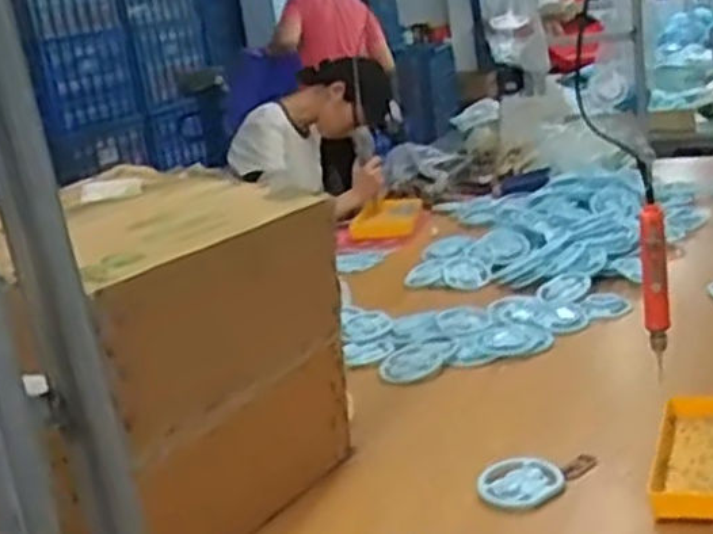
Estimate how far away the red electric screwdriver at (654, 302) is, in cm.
116.2
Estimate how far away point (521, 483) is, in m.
1.11
